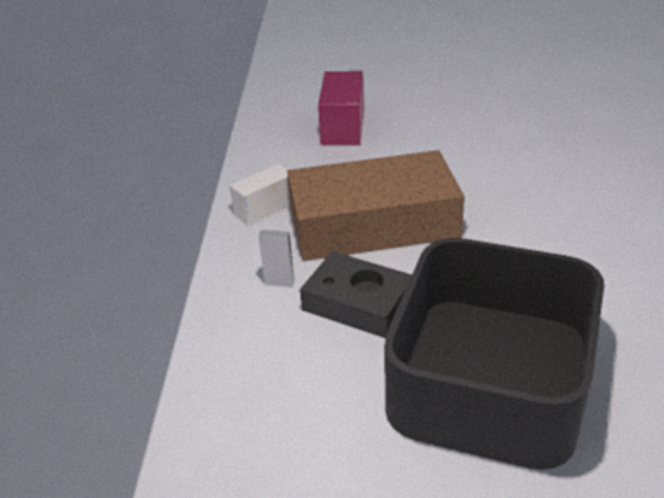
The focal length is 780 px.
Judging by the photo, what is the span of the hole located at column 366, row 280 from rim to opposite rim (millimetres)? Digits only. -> 29
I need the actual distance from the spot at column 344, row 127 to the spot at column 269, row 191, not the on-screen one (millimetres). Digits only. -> 151
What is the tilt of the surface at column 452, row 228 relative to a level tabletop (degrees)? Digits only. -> 90
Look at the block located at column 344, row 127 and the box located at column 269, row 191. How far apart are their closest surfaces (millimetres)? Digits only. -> 101
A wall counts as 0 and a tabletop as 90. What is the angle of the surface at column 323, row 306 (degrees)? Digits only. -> 0
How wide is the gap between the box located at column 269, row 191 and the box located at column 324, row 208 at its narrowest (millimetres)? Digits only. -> 7
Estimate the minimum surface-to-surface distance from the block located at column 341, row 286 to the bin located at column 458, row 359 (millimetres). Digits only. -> 13
